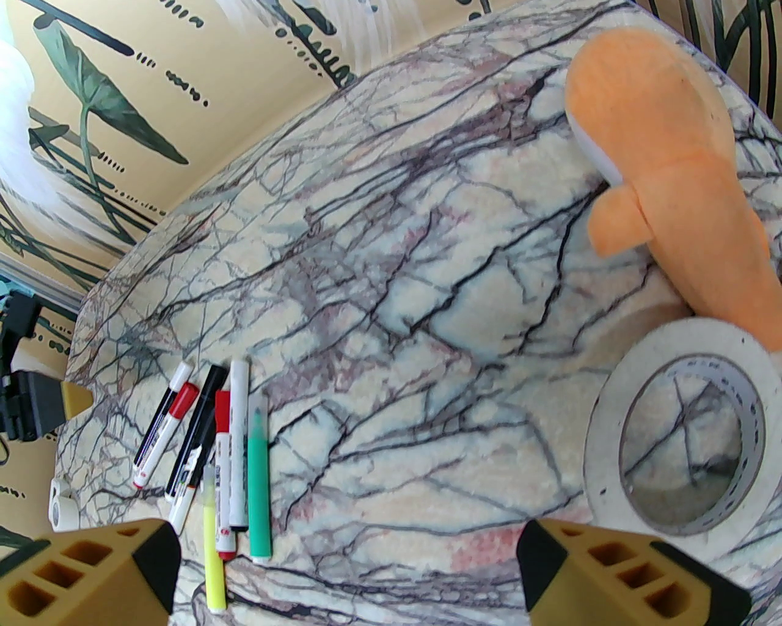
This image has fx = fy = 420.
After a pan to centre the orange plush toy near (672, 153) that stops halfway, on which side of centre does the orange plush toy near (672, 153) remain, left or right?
right
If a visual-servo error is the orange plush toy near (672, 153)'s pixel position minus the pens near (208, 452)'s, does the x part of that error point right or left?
right
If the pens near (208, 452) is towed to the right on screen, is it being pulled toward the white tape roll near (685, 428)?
yes
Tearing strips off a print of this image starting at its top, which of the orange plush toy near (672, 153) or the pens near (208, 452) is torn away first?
the orange plush toy
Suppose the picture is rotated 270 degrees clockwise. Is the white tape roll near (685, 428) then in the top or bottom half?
top
